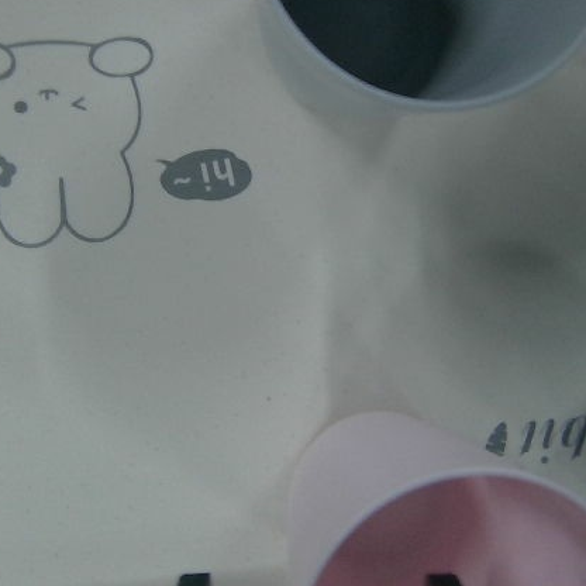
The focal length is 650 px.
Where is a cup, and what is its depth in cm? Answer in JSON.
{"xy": [410, 474], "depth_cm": 15.0}
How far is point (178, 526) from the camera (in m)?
0.21
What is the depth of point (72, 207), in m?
0.20
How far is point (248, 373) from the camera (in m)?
0.21
